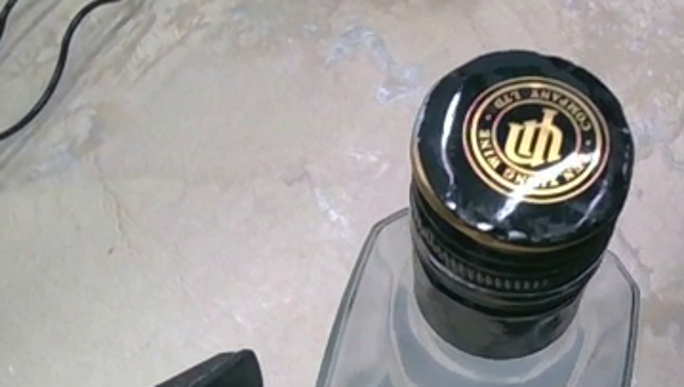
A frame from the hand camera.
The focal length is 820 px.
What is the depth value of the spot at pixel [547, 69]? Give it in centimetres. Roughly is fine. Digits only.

11

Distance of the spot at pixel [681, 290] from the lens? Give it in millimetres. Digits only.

376

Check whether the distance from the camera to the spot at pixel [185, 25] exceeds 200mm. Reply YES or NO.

YES

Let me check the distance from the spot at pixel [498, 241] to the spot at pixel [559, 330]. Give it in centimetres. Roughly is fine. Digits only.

4

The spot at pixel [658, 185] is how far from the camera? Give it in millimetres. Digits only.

403

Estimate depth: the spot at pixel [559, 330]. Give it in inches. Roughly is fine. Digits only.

5

